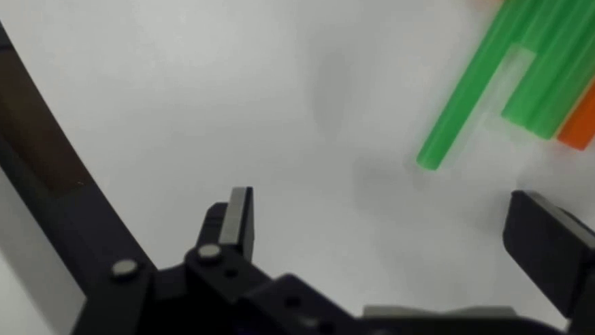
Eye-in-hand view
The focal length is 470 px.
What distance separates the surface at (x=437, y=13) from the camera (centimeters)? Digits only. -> 14.8
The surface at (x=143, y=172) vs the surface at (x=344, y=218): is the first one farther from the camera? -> yes
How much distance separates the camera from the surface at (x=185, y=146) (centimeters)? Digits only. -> 20.3
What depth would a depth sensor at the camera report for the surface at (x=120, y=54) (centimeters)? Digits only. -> 20.0
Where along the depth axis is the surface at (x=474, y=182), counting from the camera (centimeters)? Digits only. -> 16.1
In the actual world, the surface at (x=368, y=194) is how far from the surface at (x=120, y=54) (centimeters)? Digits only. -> 12.3
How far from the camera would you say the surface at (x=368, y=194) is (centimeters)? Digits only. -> 17.7
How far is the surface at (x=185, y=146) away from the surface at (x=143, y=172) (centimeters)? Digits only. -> 2.9
